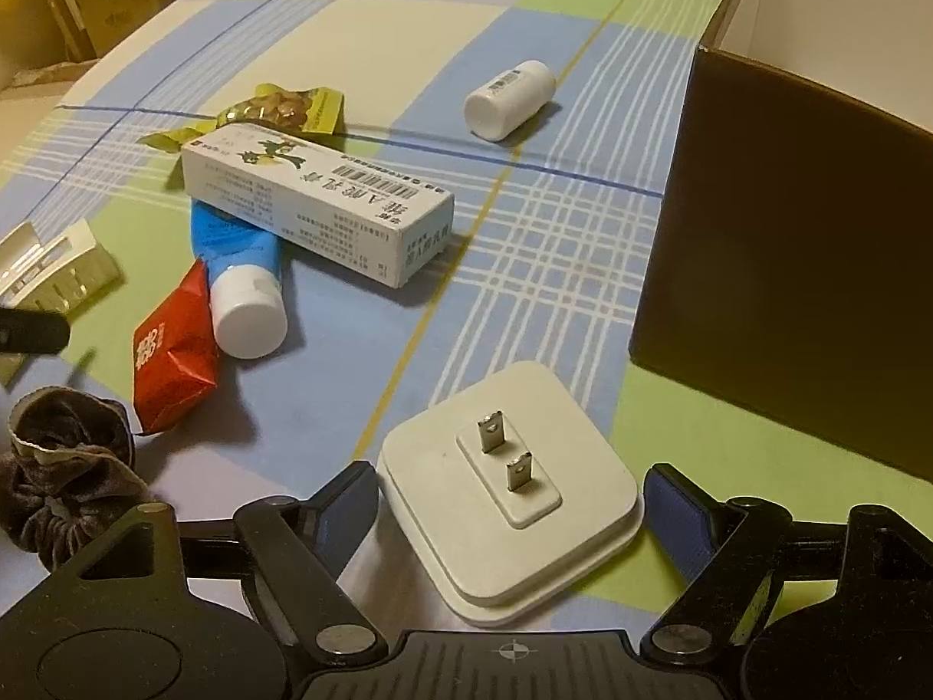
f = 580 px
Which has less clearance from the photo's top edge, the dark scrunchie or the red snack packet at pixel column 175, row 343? The red snack packet
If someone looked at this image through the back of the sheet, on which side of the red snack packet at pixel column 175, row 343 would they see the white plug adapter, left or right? Left
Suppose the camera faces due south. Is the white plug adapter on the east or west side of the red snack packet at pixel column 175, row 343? West
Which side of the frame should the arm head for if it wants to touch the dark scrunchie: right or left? Left
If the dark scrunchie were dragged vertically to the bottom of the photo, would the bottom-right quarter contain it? No
